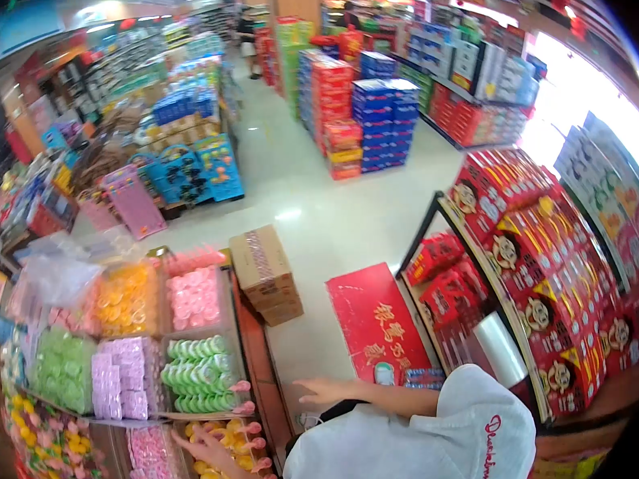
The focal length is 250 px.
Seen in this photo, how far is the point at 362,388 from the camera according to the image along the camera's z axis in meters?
0.482

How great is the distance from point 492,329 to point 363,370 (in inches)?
32.95

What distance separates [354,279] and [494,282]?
41.05 inches

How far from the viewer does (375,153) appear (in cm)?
207.1

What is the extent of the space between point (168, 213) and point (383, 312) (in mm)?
1934

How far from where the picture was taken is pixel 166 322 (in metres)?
0.757

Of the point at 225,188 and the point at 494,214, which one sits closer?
the point at 494,214

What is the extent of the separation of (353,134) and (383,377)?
177.0 cm

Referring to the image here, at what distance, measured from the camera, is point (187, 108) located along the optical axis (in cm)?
133.9

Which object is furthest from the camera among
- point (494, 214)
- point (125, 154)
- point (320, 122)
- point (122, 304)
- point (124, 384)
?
point (320, 122)

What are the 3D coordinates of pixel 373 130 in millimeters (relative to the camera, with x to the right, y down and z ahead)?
(456, -882, 1870)

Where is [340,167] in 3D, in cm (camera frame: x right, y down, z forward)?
(18.9, -63.0, 212.0)

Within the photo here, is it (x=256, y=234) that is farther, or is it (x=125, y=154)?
(x=125, y=154)

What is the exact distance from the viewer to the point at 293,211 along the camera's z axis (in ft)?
6.509

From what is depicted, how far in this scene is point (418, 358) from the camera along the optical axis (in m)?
1.416

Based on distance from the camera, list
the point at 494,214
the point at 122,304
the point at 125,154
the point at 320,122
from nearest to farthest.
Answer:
the point at 122,304 < the point at 494,214 < the point at 125,154 < the point at 320,122

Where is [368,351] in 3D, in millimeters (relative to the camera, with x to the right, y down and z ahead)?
(318, 688, 1417)

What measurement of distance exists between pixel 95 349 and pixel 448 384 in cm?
106.6

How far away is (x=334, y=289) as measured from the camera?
1667mm

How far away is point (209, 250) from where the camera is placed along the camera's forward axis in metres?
0.917

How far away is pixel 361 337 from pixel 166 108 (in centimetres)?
190.2

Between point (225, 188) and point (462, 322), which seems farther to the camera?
point (225, 188)

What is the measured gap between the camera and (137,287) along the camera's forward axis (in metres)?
0.713
